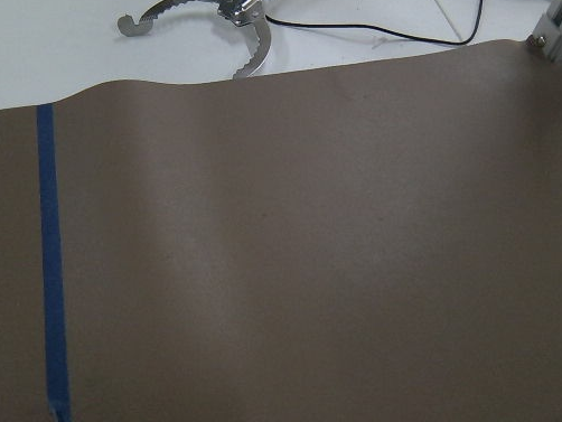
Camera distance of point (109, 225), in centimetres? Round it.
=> 30 cm.
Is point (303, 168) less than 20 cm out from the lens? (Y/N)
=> N.
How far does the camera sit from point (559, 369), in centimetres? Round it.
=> 27 cm.
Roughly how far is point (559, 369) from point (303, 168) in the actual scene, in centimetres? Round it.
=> 19 cm.
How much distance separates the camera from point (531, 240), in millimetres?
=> 313 mm.
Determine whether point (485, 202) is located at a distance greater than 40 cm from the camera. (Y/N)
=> N.
